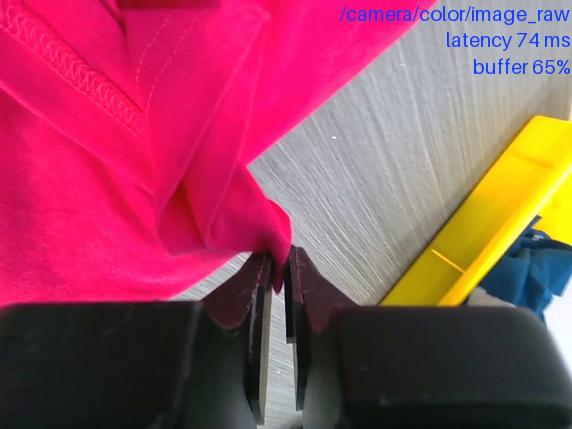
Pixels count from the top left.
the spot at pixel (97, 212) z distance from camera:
0.167 meters.
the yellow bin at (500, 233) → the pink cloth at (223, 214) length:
0.275 meters.
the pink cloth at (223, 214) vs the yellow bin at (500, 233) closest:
The pink cloth.
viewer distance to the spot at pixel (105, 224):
0.171 meters.
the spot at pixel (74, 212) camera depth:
0.162 meters.
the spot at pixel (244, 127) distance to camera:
0.158 meters.
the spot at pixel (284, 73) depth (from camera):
0.177 meters.
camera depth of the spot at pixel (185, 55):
0.133 meters.
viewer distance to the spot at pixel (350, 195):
0.262 meters.
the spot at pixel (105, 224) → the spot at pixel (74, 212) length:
0.015 meters.
